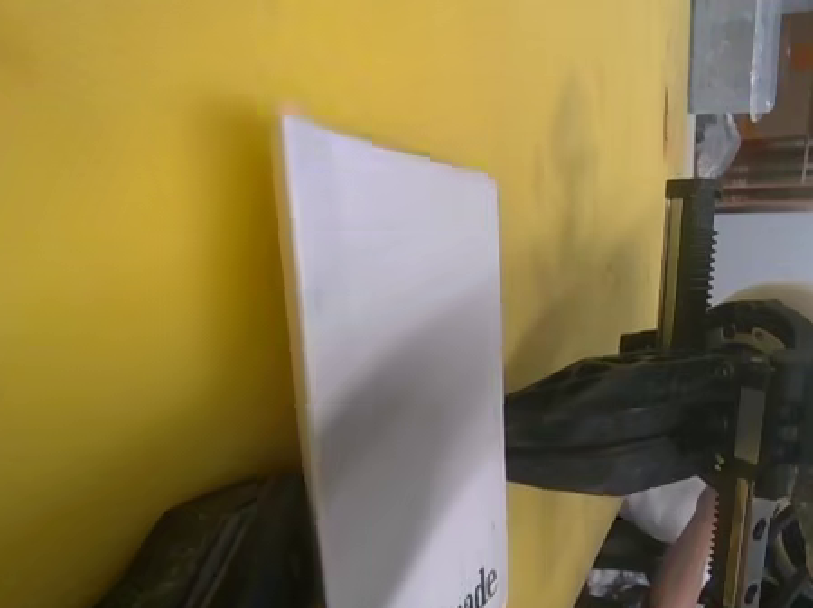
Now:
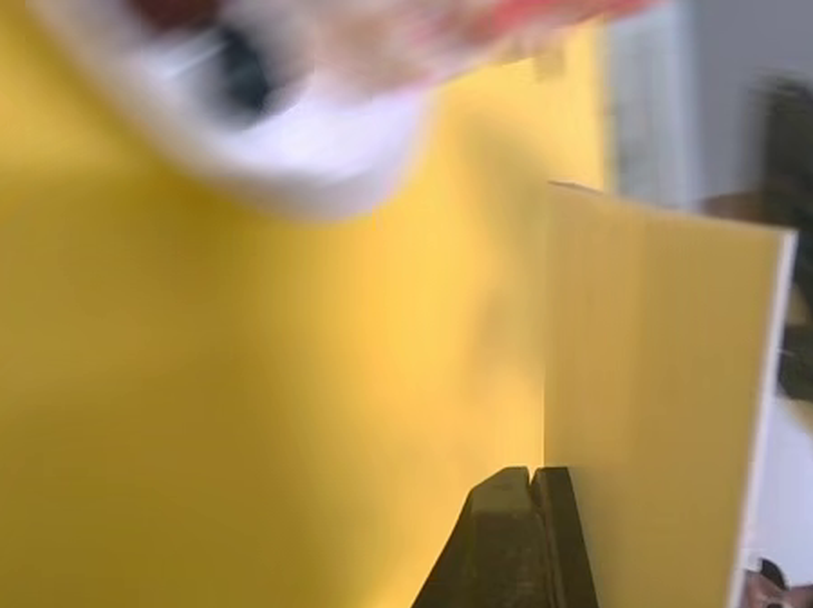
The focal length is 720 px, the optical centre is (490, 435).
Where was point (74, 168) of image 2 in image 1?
out of view
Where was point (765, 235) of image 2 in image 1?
moved
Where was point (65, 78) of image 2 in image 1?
out of view
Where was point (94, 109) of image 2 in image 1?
out of view
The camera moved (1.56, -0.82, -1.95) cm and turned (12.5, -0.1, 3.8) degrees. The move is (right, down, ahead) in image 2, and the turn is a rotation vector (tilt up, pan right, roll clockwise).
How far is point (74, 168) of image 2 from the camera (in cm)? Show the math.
Match in image 1: out of view, so can't triangulate
Depth by eye ≈ 9.1 cm
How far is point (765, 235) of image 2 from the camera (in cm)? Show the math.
Match in image 1: it moved, so can't triangulate
Depth by eye ≈ 4.5 cm
